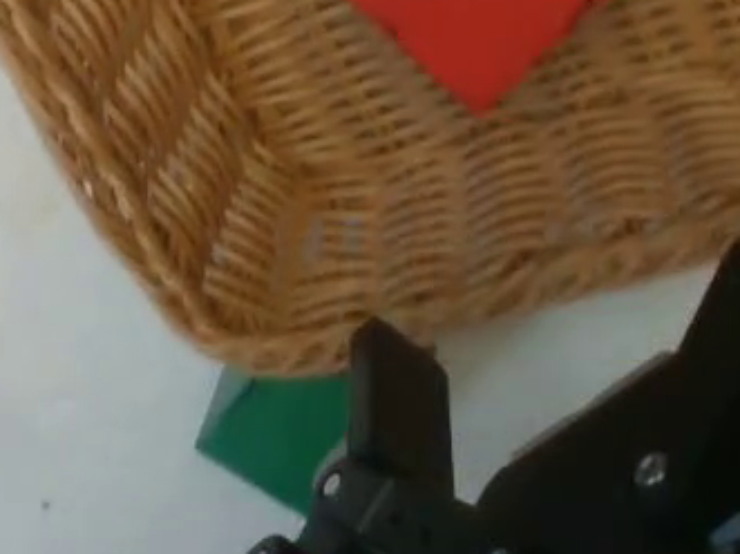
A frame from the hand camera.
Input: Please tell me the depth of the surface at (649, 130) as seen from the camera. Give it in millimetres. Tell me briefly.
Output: 355 mm or so.
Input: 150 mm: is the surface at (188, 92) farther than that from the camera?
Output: Yep
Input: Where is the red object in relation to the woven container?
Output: In the basket
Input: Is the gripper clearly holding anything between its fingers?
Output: No, nothing can be seen held between its fingers.
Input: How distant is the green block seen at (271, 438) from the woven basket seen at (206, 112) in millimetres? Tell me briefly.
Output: I'd say 94 mm.
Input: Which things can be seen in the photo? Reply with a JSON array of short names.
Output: ["wicker basket", "red object", "green object", "black gripper", "white surface"]
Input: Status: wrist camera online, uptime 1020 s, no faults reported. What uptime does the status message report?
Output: 1020 s
